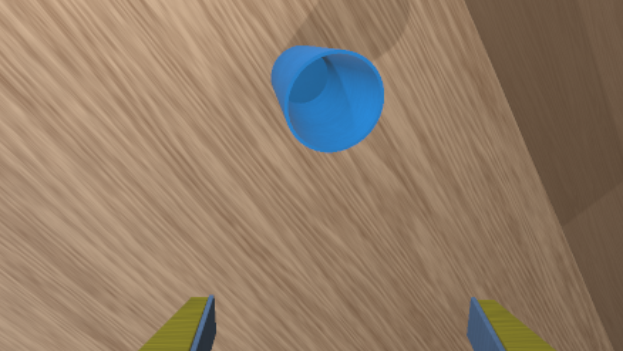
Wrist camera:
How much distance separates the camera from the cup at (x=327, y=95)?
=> The cup at (x=327, y=95) sits about 47.4 cm away.
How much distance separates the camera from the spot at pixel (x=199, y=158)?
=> The spot at pixel (x=199, y=158) sits about 47.8 cm away.
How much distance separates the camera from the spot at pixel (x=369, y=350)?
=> The spot at pixel (x=369, y=350) sits about 66.0 cm away.
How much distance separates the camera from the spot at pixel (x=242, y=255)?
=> The spot at pixel (x=242, y=255) sits about 53.9 cm away.
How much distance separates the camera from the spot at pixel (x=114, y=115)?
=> The spot at pixel (x=114, y=115) sits about 43.5 cm away.
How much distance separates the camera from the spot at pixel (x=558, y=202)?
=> The spot at pixel (x=558, y=202) sits about 161.9 cm away.
